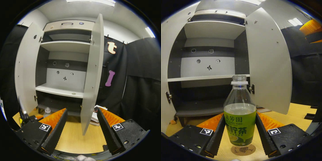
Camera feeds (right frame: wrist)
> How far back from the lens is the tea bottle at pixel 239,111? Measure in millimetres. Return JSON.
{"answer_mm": 102}
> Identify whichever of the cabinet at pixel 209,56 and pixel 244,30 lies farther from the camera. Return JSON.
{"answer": "cabinet at pixel 209,56"}
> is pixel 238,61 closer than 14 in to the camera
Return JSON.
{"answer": false}
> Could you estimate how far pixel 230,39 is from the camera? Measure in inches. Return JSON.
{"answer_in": 26.4}
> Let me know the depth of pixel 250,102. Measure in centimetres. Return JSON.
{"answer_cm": 11.6}
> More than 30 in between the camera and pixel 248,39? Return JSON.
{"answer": false}
